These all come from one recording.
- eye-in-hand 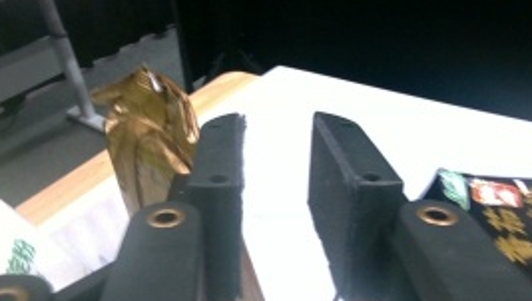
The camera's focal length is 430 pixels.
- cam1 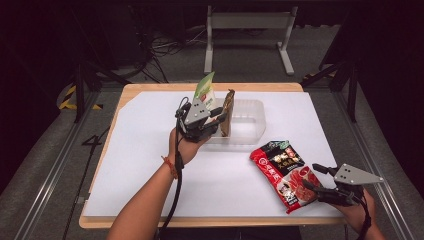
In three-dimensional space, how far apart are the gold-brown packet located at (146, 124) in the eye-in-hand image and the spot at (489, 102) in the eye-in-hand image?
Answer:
approx. 98.6cm
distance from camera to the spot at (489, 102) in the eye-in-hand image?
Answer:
approx. 97.8cm
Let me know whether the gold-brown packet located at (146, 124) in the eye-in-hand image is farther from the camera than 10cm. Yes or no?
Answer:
yes
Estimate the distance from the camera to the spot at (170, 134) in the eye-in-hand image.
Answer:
approx. 15.9cm
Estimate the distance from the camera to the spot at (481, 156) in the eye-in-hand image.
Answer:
approx. 40.9cm
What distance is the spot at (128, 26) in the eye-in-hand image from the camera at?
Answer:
approx. 233.3cm
